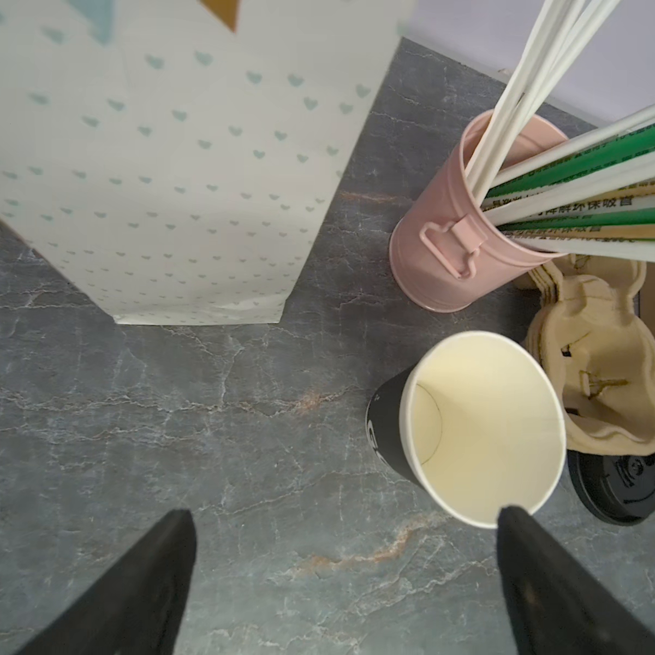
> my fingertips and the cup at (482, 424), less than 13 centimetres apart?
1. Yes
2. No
2
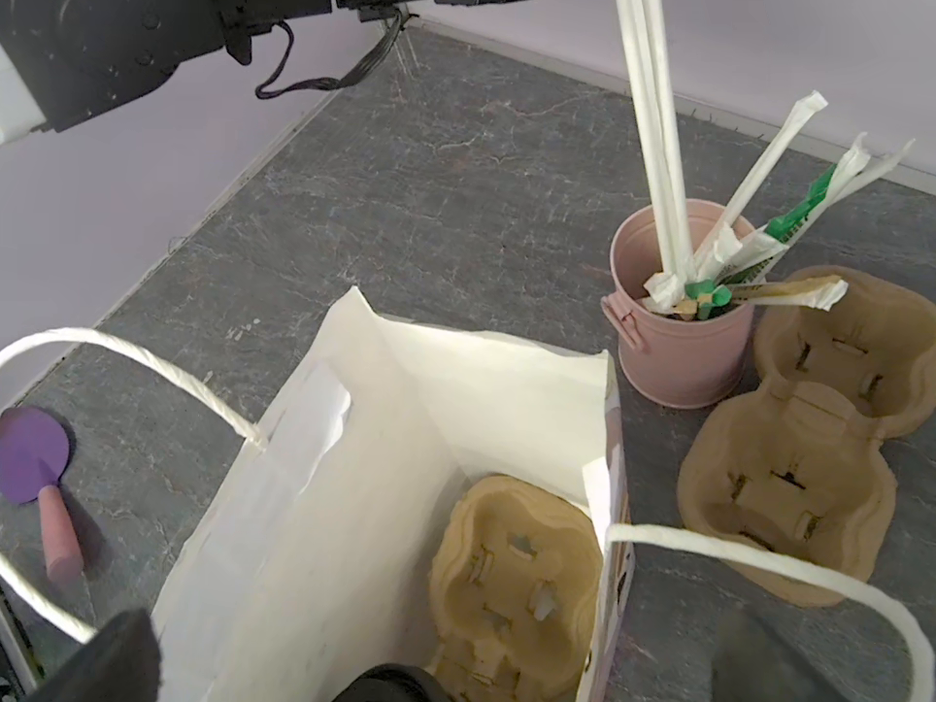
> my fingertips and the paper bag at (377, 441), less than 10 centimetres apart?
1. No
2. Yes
1
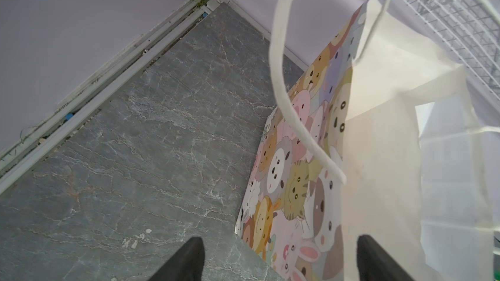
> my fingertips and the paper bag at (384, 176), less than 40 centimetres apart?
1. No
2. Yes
2
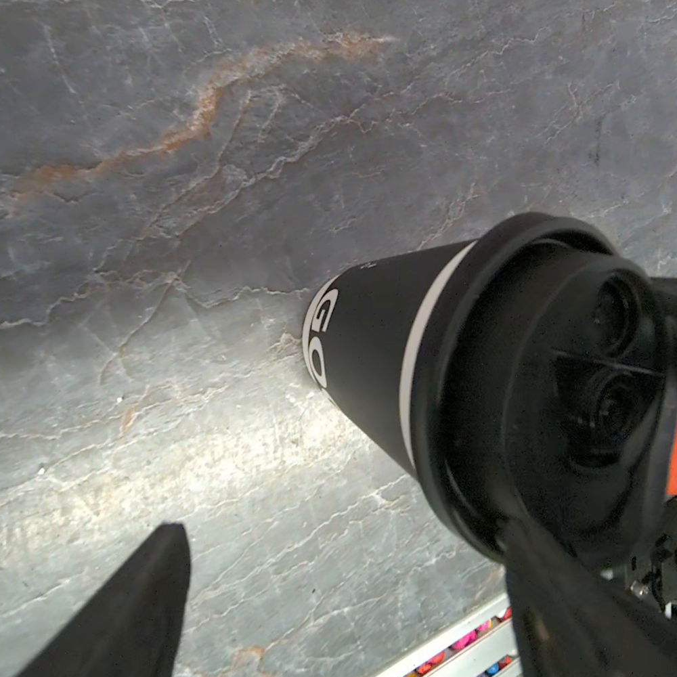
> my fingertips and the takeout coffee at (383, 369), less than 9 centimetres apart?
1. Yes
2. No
1
